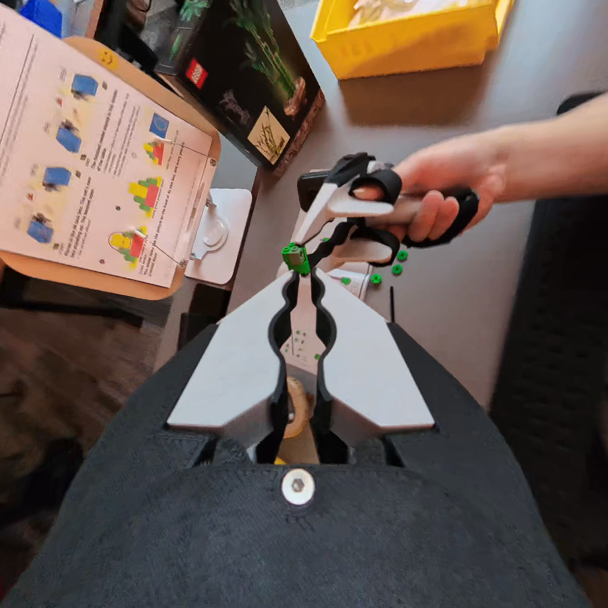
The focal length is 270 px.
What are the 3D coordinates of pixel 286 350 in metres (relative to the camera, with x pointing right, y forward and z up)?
(-0.033, 0.527, -0.087)

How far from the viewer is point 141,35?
7.598 ft

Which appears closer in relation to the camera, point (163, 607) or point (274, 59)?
point (163, 607)

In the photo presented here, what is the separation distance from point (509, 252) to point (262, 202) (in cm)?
46.6

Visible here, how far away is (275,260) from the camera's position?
0.567 metres

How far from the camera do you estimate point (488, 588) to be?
1.58 inches

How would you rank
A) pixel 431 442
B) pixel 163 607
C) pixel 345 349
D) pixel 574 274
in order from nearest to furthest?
pixel 163 607, pixel 431 442, pixel 345 349, pixel 574 274

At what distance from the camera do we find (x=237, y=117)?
1.469 feet

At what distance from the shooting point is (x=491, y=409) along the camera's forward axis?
1.203 feet

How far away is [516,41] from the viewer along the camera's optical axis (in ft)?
1.354

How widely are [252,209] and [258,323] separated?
57.8 centimetres

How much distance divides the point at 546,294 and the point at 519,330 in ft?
0.183

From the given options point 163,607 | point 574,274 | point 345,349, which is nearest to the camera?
point 163,607

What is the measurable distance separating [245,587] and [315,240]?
0.508 metres

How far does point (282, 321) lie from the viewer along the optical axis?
0.102 meters

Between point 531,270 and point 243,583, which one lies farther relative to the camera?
point 531,270

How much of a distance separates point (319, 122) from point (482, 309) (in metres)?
0.478

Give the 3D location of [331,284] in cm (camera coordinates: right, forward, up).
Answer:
(1.2, 11.8, 0.9)

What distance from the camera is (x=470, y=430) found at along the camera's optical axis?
63 mm

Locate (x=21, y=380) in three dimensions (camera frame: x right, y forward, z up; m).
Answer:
(-2.491, 2.458, -0.665)

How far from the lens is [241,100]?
0.435 metres

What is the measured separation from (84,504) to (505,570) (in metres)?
0.072

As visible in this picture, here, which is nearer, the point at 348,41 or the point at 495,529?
the point at 495,529
